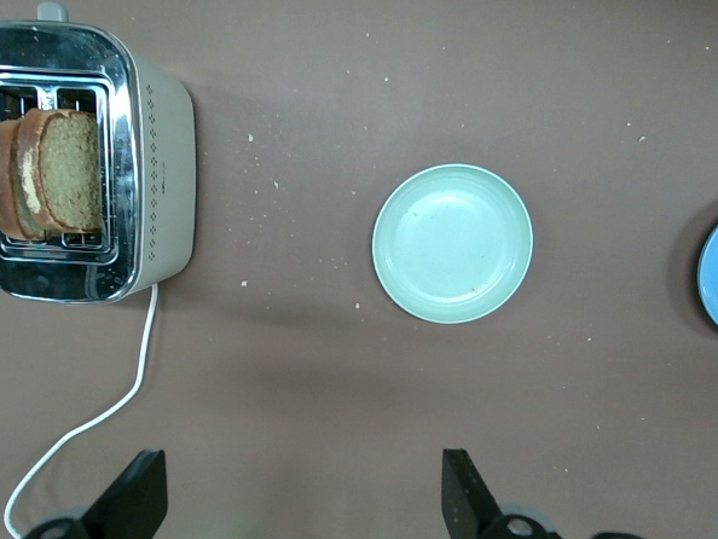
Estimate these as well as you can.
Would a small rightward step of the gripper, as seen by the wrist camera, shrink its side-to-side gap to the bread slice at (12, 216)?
No.

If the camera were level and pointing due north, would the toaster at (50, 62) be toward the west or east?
West.

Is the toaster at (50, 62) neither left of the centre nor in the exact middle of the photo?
No.

